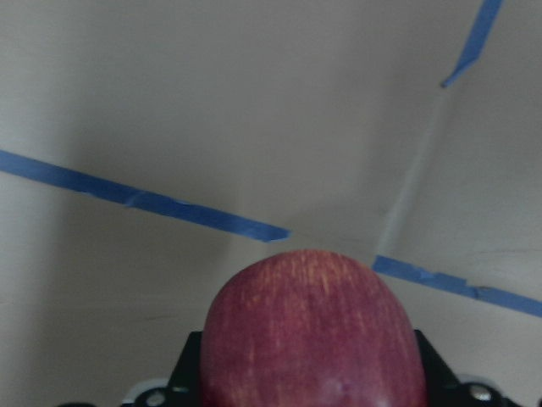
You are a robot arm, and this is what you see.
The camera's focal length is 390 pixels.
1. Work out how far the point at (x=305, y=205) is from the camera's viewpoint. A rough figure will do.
208 mm
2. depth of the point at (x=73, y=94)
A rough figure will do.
184 mm
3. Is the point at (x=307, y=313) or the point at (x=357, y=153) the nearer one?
the point at (x=307, y=313)
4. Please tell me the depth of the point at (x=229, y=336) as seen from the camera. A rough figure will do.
151 mm
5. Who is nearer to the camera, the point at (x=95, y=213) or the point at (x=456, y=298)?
the point at (x=95, y=213)
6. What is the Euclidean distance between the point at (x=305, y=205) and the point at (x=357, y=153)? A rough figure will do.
39 mm
